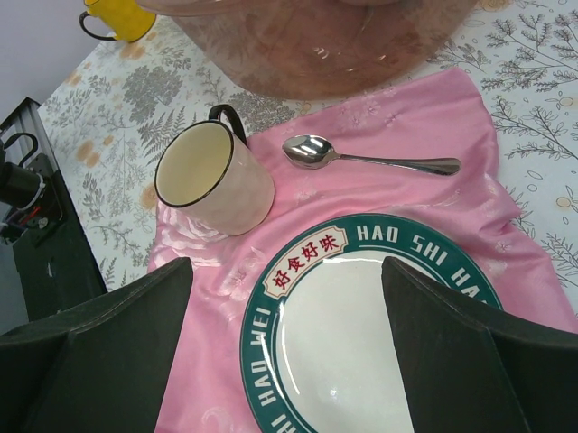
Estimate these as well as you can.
Q1. What's the range from the camera to the lettered plate at x=361, y=343 in millimetres? Format: JSON
A1. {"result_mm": 273}

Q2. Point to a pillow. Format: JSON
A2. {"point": null}

Q3. Camera-to-yellow mug range in millimetres? Format: JSON
A3. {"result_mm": 613}

Q4. From the camera's point of view, which is nearer: the spot at pixel x=32, y=272 or the spoon? Format: JSON
A4. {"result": "spoon"}

